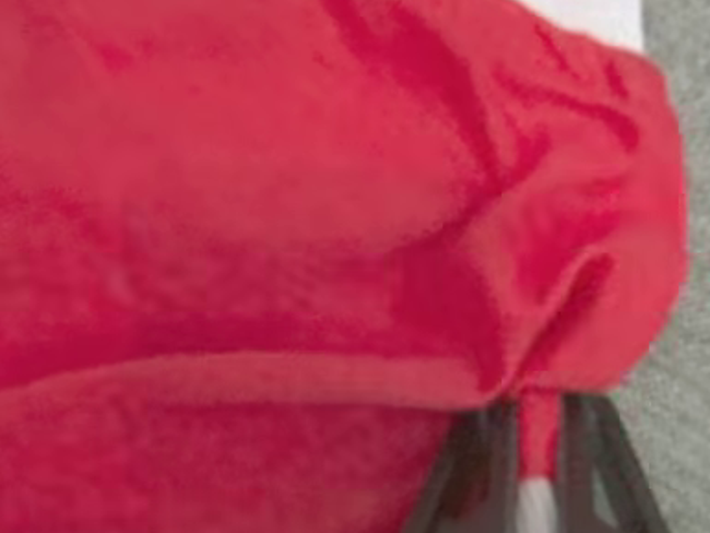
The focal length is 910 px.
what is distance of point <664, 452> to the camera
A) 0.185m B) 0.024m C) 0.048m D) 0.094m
D
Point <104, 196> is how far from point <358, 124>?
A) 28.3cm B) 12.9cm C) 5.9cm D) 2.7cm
D
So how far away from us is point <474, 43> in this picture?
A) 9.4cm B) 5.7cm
A
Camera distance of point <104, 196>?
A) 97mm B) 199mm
A
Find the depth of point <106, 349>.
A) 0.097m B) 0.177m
A
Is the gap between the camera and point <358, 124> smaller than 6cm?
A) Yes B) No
B
